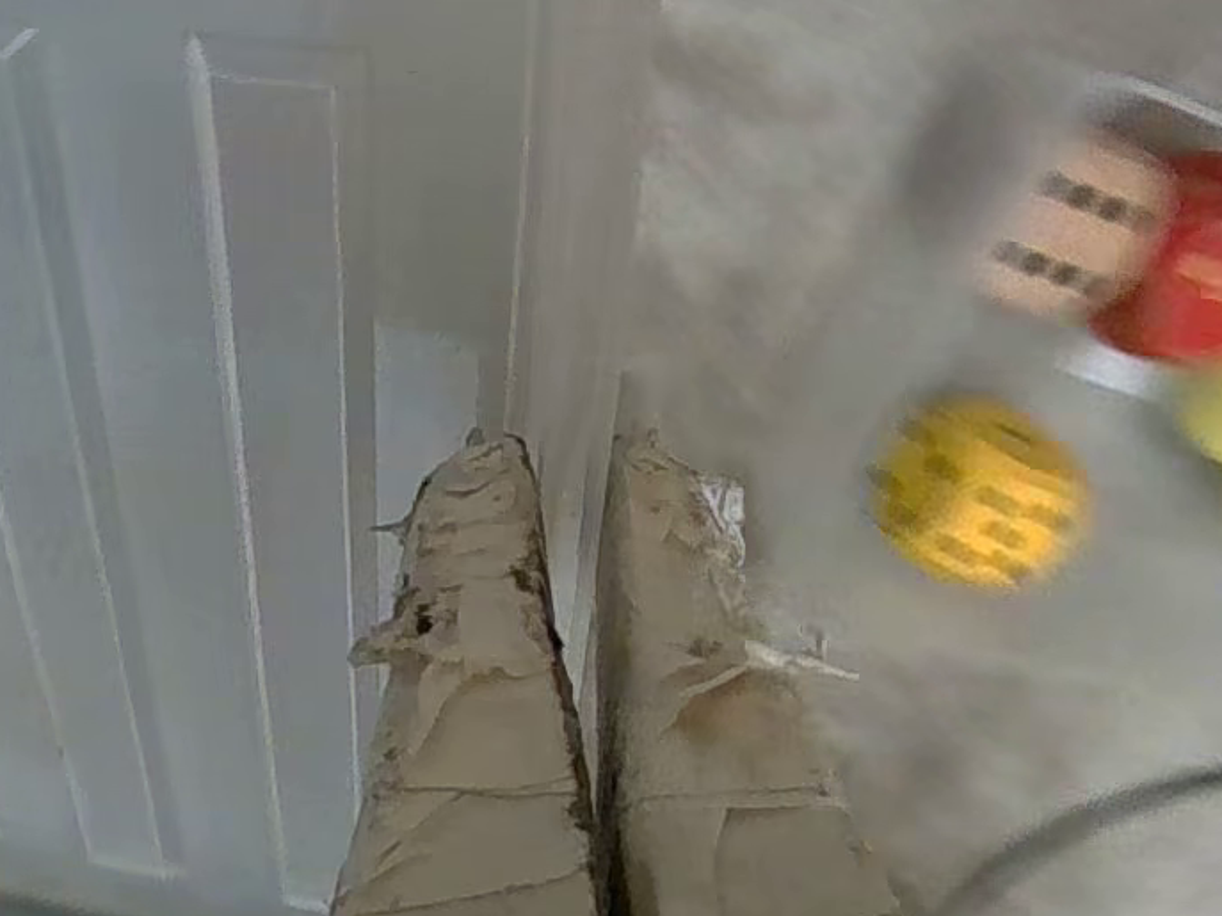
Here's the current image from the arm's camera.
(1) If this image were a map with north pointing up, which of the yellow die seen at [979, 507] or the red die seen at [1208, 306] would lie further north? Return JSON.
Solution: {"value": "the red die"}
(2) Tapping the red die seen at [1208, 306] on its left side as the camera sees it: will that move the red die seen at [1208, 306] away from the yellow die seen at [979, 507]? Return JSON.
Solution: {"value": "yes"}
